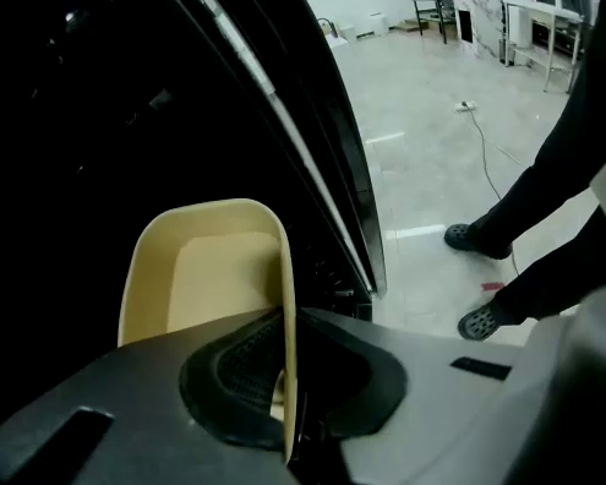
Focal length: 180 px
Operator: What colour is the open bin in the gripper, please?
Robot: The bin is pale yellow, close to beige.
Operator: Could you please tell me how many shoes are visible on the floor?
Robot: Two shoes are visible.
Operator: How far is the spot at pixel column 184, row 312 from where the picture was taken?
Robot: 13.7 cm
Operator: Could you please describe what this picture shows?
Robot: A gripper holds an open plastic bin by its rim in front of a dark structure, while a person stands on a shiny floor to the right, near a cable.
Operator: Ranking the spot at pixel column 424, row 151 and the spot at pixel column 224, row 283 by distance from the camera, which comes out farther?
Robot: The spot at pixel column 424, row 151
